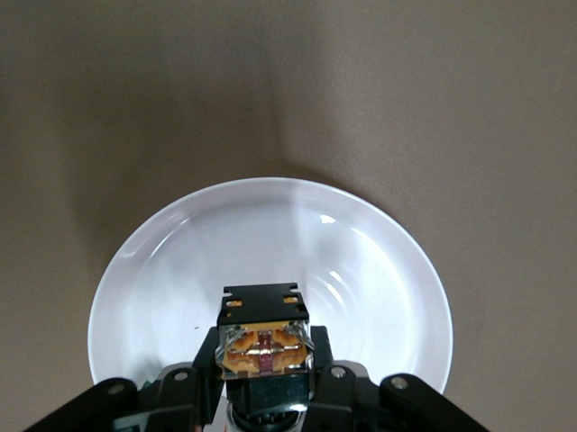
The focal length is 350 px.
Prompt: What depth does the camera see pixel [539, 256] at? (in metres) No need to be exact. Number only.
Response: 0.19

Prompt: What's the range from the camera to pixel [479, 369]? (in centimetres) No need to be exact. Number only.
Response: 20

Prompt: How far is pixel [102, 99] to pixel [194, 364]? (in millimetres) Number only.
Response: 130

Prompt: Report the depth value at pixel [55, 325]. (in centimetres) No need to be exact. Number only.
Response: 19

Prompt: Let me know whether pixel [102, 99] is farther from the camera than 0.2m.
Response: no

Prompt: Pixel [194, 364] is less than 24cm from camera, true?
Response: yes

